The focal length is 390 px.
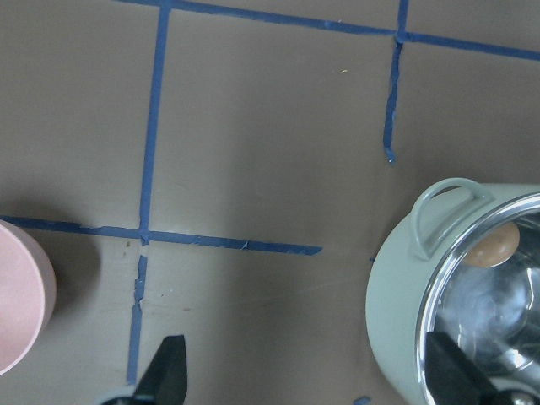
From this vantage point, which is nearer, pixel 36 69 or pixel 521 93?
pixel 36 69

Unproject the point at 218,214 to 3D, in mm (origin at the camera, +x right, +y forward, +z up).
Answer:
(-59, 412, -14)

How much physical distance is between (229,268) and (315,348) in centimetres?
12.7

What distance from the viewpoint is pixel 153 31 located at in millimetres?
404

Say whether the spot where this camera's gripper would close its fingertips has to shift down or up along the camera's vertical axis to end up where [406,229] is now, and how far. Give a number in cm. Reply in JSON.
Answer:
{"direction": "up", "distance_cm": 3.1}

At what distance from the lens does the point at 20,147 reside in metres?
0.398

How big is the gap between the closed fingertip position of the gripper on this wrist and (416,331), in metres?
0.171

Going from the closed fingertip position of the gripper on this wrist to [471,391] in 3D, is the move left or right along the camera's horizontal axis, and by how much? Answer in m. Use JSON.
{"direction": "right", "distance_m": 0.045}

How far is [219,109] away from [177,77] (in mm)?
54

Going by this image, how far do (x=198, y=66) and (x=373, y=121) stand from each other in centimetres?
19.4

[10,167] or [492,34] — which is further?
[492,34]

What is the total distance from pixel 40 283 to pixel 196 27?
0.287 metres

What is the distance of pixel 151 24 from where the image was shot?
1.324ft

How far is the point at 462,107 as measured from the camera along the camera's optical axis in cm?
42.6

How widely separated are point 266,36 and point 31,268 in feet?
1.111

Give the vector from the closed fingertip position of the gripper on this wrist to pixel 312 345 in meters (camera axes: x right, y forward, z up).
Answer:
(0.030, 0.260, -0.097)

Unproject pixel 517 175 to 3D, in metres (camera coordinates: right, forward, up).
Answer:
(0.270, 0.431, 0.030)

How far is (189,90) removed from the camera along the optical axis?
407mm

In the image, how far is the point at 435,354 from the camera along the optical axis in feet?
0.446

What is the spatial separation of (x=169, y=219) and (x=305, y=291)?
6.42 inches

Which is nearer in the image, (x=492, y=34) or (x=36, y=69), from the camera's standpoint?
(x=36, y=69)

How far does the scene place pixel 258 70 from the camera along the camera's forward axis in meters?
0.412

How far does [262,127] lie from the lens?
0.413m

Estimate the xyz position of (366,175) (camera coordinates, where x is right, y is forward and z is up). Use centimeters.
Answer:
(10.0, 42.1, 2.9)

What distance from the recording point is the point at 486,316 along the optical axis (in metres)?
0.409
